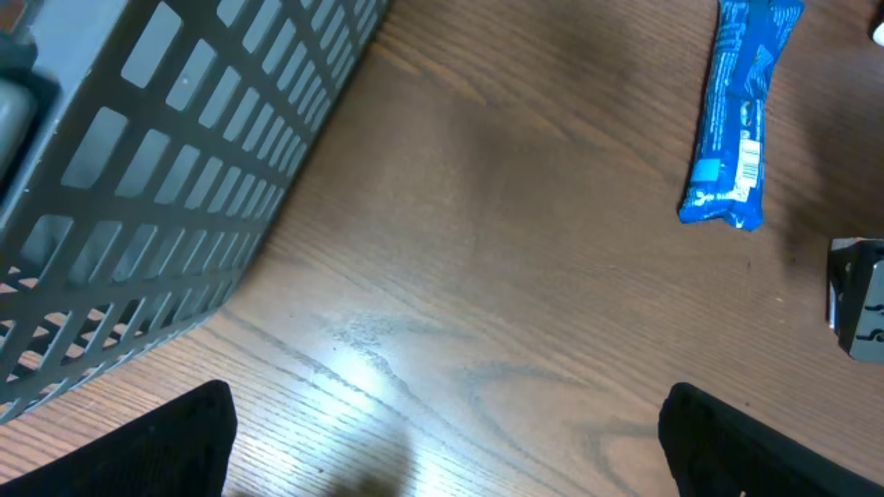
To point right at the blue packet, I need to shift 24.9 centimetres right and 8.0 centimetres up.
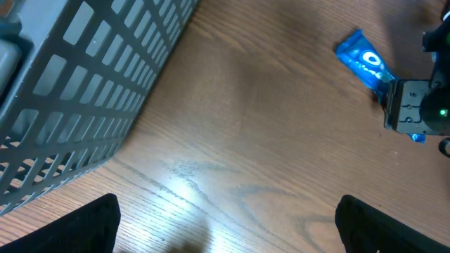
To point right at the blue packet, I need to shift 20.6 centimetres right and 1.9 centimetres up.
